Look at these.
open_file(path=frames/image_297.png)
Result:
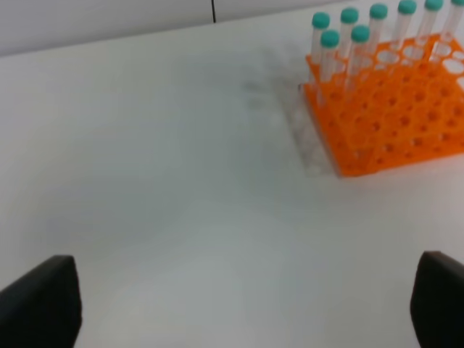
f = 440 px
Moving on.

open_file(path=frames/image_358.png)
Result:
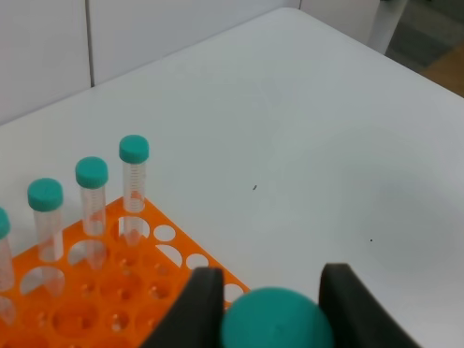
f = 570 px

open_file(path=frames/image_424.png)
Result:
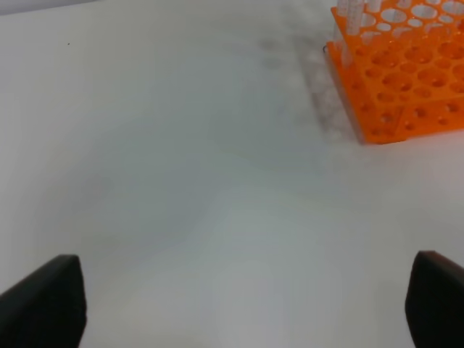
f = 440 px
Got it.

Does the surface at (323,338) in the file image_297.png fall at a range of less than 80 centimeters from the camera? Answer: Yes.
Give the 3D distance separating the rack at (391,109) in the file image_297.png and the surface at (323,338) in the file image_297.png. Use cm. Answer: 25.3 centimeters.
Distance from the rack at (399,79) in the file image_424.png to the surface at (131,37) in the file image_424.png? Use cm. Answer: 32.2 centimeters.
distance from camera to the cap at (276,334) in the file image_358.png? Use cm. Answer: 10.3 centimeters.
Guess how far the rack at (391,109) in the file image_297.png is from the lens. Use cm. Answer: 48.0 centimeters.
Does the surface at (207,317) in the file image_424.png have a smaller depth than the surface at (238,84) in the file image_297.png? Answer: Yes.
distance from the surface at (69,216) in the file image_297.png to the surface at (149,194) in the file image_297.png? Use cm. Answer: 8.3 centimeters.
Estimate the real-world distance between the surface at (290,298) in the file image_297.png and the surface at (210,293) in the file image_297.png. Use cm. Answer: 7.2 centimeters.
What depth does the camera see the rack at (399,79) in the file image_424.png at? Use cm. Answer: 41.5 centimeters.
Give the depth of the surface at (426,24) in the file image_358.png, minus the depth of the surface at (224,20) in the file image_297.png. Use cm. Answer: 158.4 centimeters.
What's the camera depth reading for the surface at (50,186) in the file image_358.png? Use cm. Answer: 34.6 centimeters.
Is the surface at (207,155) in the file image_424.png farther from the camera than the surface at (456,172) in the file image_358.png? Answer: No.
